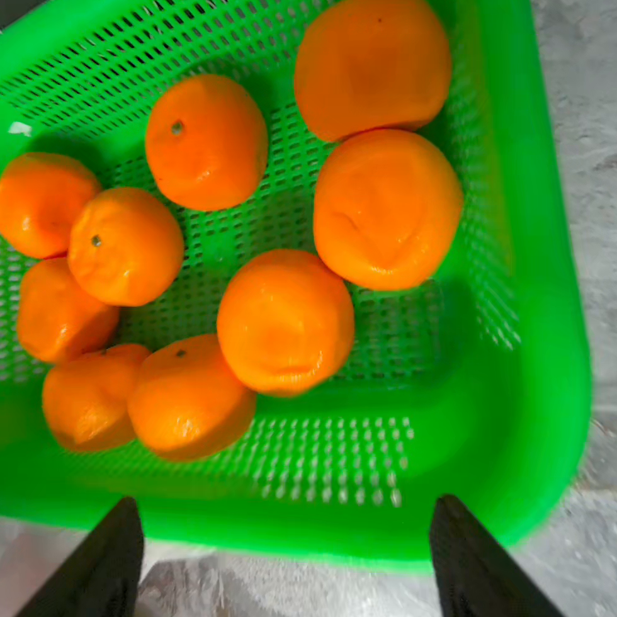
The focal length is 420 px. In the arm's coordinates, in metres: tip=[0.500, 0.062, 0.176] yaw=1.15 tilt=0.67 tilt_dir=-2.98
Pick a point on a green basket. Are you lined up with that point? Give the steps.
Green basket: at (548, 305)
Spot straight below the gripper: (400, 408)
Offset right in the picture: about 0.060 m
Offset up in the picture: about 0.047 m
Picture right, in the arm's axes = (cos(yaw), sin(yaw)) = (cos(1.15), sin(1.15)) = (0.408, 0.913)
Picture up, in the arm's axes = (-sin(yaw), cos(yaw)) = (-0.913, 0.408)
Move = offset right * picture right + offset up * picture up = 0.060 * (0.408, 0.913) + 0.047 * (-0.913, 0.408) = (-0.018, 0.074) m
Goal = tip + move = (0.500, 0.062) + (-0.018, 0.074) = (0.482, 0.136) m
Distance to move = sqrt((-0.018)^2 + 0.074^2) = 0.076 m
Lined up (within 0.02 m)? 0.076 >= 0.02, so no
